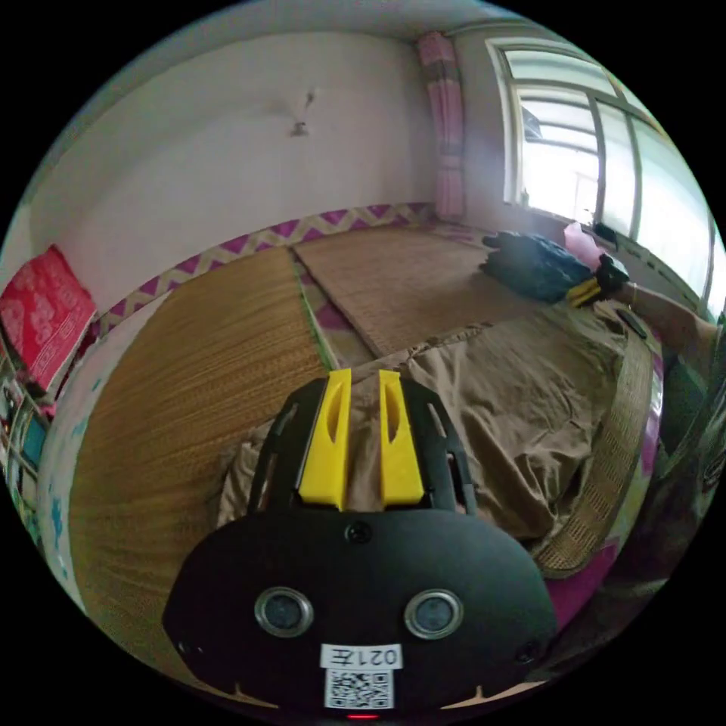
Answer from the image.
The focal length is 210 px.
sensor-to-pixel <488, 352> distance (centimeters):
39.9
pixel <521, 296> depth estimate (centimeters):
56.8
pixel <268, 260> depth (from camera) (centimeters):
108.5
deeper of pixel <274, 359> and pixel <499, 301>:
pixel <499, 301>
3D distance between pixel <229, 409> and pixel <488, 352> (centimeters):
51.6
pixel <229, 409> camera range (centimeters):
33.4
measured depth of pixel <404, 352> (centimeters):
40.0
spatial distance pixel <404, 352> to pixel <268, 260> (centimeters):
113.6
